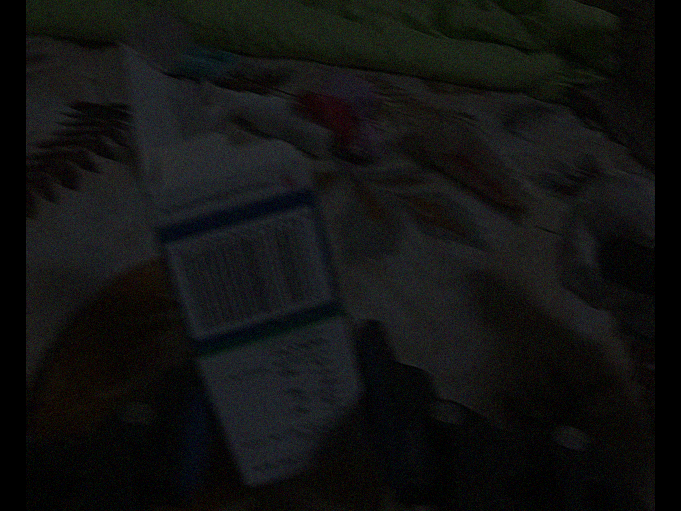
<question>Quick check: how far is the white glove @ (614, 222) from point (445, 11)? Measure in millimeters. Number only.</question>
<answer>569</answer>
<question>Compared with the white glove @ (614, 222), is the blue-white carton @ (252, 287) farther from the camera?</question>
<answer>No.</answer>
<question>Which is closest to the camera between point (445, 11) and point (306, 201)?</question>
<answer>point (306, 201)</answer>
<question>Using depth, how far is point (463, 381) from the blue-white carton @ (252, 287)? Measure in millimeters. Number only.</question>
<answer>128</answer>
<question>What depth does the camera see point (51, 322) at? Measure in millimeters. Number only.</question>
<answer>138</answer>
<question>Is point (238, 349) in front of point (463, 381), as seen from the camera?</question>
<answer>Yes.</answer>
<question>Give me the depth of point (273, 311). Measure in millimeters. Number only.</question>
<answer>82</answer>
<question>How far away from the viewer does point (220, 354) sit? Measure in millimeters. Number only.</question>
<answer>82</answer>
